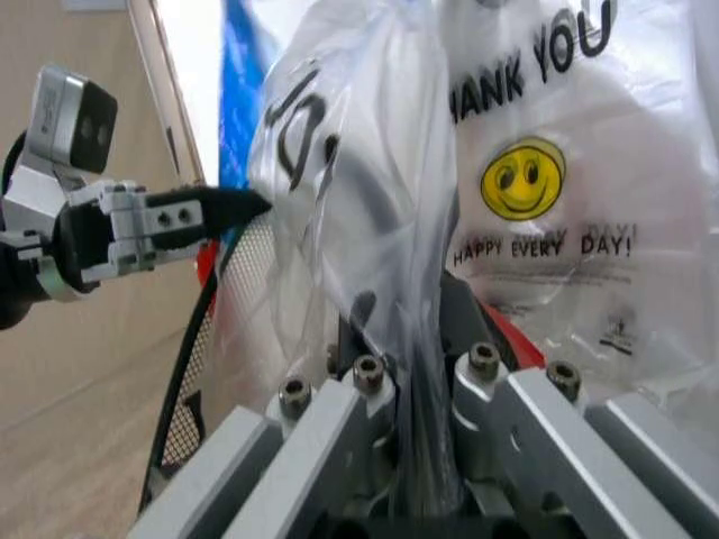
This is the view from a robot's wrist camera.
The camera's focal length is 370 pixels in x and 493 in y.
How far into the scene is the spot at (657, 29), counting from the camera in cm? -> 26.1 centimetres
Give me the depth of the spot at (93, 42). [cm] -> 183.5 centimetres
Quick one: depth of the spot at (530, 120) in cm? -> 37.5 centimetres
